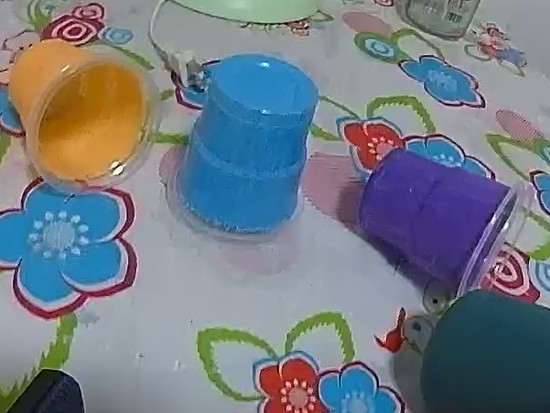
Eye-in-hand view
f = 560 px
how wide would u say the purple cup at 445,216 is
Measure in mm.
56 mm
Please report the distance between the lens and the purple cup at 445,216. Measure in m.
0.277 m
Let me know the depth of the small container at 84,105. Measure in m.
0.320 m
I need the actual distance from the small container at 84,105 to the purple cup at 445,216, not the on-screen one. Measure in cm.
22.0 cm
